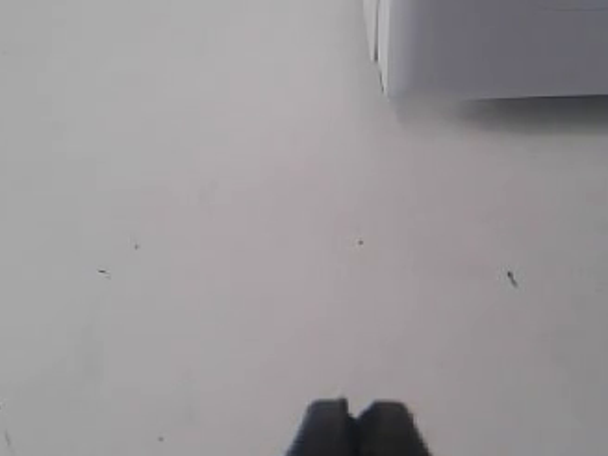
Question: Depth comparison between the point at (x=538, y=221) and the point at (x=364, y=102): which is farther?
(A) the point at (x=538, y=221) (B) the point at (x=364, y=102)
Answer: B

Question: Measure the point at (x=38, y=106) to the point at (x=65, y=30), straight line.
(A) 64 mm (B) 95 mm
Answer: A

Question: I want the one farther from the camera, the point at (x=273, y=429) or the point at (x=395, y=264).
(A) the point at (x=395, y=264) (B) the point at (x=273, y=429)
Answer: A

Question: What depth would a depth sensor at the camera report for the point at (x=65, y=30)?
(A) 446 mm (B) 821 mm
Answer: A

